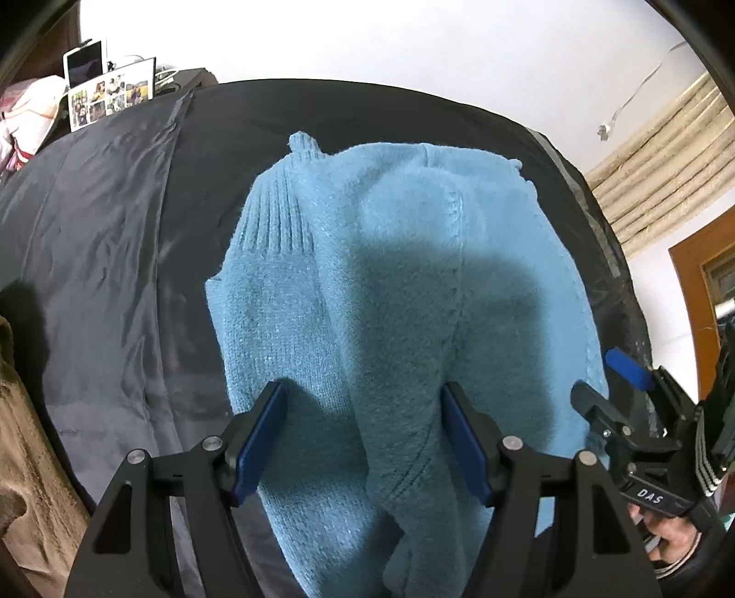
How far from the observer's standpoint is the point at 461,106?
0.31 m

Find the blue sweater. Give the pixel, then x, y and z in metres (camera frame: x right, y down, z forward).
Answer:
(391,322), at (0.010, 0.004, 0.115)

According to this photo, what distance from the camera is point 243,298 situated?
113mm

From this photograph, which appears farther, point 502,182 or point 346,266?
point 502,182

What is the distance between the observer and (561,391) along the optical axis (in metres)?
0.13

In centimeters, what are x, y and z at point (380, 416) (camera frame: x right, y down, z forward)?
(0.5, 3.9, 10.2)

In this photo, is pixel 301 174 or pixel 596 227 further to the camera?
pixel 596 227

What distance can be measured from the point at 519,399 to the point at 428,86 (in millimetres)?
842

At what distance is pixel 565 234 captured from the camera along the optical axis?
27.0 cm

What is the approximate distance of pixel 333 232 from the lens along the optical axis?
12.0 cm

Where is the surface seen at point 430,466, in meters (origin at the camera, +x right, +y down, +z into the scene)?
(0.025, 0.059, 0.097)

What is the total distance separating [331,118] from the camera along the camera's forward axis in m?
0.23

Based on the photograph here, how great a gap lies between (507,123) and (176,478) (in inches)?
21.00

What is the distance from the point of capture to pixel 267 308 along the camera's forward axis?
0.377 feet

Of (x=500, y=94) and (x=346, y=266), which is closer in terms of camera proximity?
(x=346, y=266)

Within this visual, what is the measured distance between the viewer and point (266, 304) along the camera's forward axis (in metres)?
0.12

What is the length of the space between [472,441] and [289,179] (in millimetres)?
145

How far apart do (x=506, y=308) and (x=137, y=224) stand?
24.6 cm

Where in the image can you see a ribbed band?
[276, 221]
